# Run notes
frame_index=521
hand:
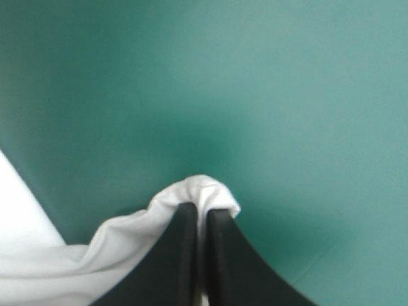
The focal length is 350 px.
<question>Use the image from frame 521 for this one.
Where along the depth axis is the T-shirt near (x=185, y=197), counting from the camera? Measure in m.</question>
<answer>0.119</answer>
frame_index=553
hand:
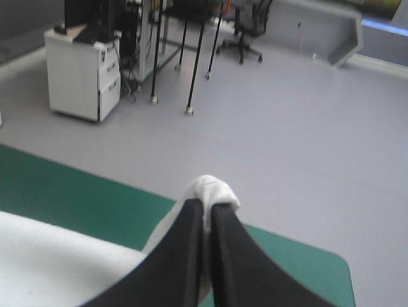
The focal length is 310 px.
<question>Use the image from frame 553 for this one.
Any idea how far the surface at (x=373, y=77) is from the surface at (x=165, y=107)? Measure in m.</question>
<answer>2.924</answer>
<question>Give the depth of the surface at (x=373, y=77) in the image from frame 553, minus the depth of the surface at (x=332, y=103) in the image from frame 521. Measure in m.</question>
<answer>3.994</answer>
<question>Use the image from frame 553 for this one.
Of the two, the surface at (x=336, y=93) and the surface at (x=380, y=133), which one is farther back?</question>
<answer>surface at (x=336, y=93)</answer>
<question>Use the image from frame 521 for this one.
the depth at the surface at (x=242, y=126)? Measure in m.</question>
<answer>0.119</answer>
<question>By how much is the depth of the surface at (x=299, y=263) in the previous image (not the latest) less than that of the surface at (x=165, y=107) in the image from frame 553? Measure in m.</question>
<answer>2.617</answer>
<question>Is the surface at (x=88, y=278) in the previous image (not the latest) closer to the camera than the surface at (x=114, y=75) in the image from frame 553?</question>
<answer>yes</answer>
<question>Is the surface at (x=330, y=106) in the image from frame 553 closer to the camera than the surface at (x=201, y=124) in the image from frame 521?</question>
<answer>no</answer>
